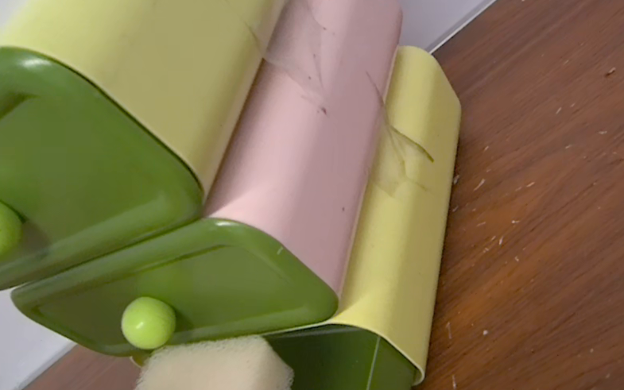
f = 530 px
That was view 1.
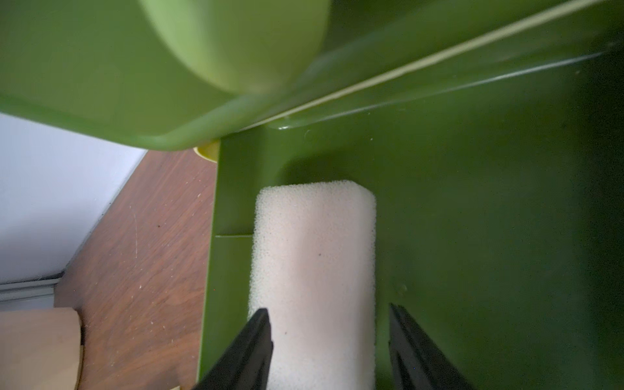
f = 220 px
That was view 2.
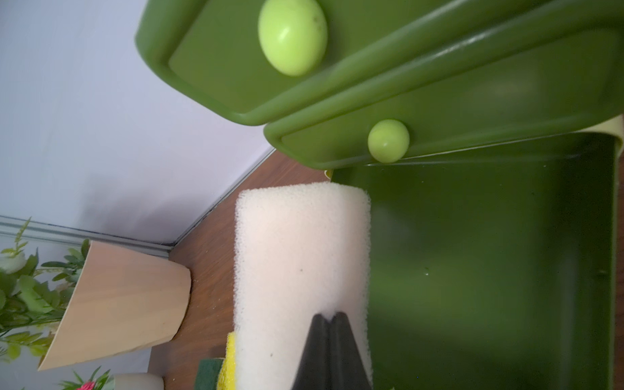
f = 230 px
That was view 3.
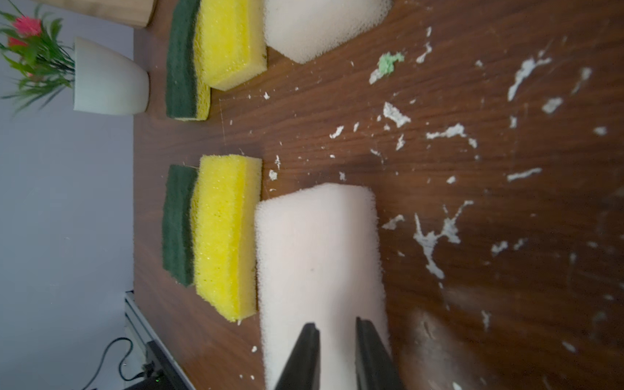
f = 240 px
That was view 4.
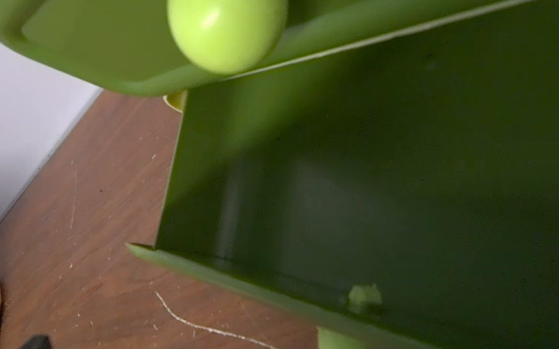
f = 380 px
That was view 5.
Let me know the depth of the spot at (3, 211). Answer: 57 cm
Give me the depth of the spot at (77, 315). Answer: 33 cm
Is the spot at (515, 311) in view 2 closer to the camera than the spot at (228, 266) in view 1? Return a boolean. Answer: true
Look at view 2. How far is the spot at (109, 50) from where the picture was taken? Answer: 5 cm
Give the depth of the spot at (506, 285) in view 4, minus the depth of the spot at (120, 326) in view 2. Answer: -22 cm
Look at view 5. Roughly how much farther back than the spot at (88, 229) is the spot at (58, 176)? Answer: 10 cm
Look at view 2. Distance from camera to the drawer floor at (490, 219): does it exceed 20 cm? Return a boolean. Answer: false
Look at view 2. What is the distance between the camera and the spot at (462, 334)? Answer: 10 cm
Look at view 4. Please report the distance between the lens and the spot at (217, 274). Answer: 20 cm
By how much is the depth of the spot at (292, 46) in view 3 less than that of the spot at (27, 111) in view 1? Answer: 11 cm
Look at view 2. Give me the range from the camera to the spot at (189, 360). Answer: 21 cm
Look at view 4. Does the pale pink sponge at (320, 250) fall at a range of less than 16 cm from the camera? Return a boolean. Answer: true
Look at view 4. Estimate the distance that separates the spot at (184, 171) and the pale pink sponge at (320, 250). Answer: 22 cm
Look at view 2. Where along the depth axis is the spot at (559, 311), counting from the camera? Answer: 9 cm
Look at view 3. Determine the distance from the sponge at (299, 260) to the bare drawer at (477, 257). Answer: 16 cm
